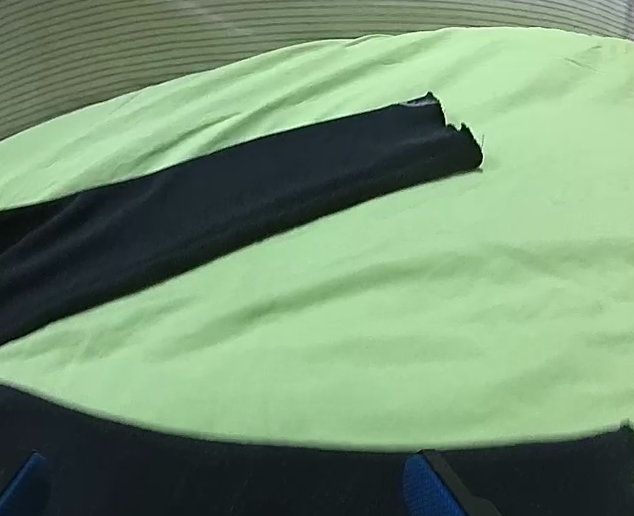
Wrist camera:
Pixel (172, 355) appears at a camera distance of 21.0 cm.
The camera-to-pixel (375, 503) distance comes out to 14.6 cm.
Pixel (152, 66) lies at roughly 41.5 cm from the camera.
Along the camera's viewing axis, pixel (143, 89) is 39.5 cm out.
